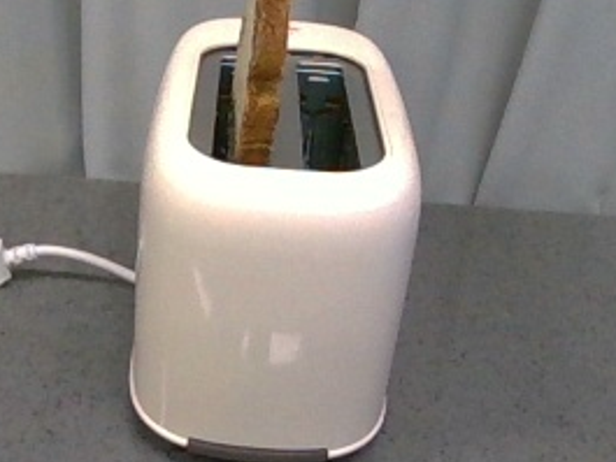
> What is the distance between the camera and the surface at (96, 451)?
46.6 centimetres
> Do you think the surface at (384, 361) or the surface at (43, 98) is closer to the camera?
the surface at (384, 361)
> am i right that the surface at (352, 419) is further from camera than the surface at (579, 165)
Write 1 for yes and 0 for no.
0
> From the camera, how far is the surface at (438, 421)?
51.9 centimetres
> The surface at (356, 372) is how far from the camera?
44.4 centimetres
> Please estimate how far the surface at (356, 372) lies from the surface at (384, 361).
1.9 centimetres
